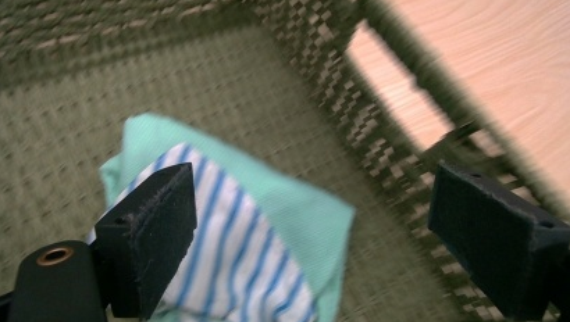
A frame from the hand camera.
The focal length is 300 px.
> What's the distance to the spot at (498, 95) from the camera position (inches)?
11.6 inches or so.
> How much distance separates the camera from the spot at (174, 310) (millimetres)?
It's about 161 millimetres away.
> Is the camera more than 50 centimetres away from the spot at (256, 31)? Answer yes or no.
No.
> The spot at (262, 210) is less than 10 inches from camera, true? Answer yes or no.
Yes.
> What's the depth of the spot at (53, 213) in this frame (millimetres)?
Looks like 195 millimetres.
